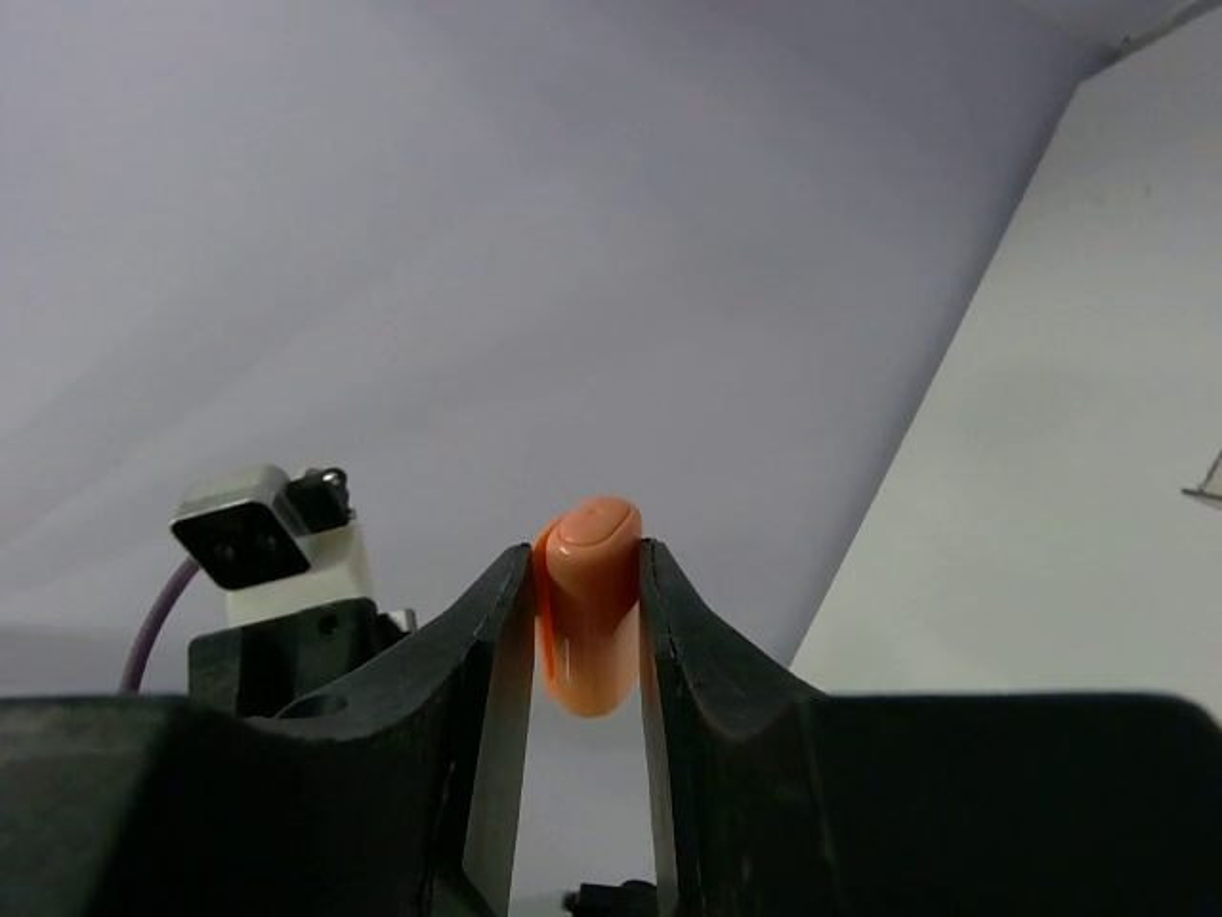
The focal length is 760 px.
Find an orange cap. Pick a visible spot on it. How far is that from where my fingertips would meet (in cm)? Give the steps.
Where the fingertips would meet: at (588, 562), depth ≈ 14.9 cm
Orange cap: at (587, 587), depth ≈ 13.7 cm
Ahead = object depth − fingertip depth = 13.7 − 14.9 = -1.2 cm
Right of the fingertips ≈ 0.0 cm
Down from the fingertips ≈ 0.3 cm
Straight-line distance = √(ahead² + right² + down²) = √((-1.2)² + 0.0² + 0.3²) = 1.2 cm
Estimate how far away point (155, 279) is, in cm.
66.6
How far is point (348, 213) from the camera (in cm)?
66.4
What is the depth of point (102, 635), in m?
0.72
